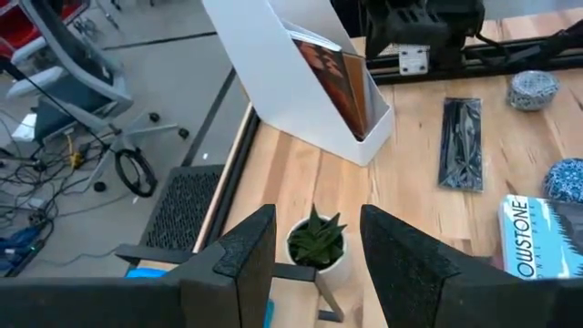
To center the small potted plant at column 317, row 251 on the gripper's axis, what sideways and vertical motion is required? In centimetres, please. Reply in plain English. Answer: The in-plane displacement from the gripper axis to the small potted plant at column 317, row 251 amounts to 1.6 cm to the right and 15.0 cm down.
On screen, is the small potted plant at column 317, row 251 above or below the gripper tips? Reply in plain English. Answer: The small potted plant at column 317, row 251 appears below the gripper tips in the 2D image.
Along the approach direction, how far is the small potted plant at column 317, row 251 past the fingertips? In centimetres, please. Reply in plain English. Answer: Ignoring sideways offset, the small potted plant at column 317, row 251 is ahead of the fingertips along the tool axis by 18.7 cm.
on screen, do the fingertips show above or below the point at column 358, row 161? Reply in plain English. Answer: The fingertips appear below the point at column 358, row 161 in the image.
